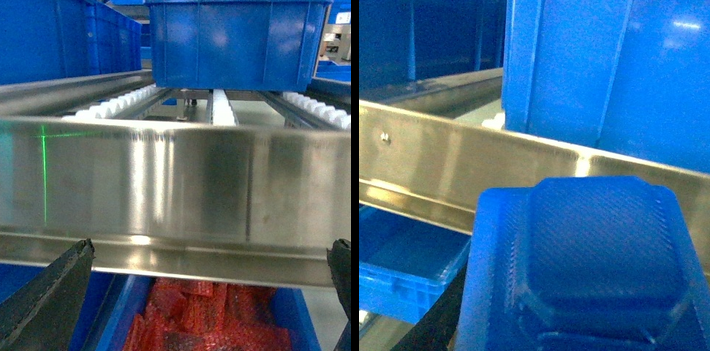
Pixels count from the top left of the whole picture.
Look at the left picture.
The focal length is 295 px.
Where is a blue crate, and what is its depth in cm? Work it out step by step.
Position in the image: (237, 43)
Edges: (151, 45), (319, 45)
Size in pixels = 319 - 151 = 168 px
Actual size ≈ 33.9 cm
Distance = focal length × actual size / size in pixels = 295 × 33.9 / 168 = 59.5 cm
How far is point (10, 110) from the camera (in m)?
0.307
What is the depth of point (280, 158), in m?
0.166
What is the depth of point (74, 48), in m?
0.581
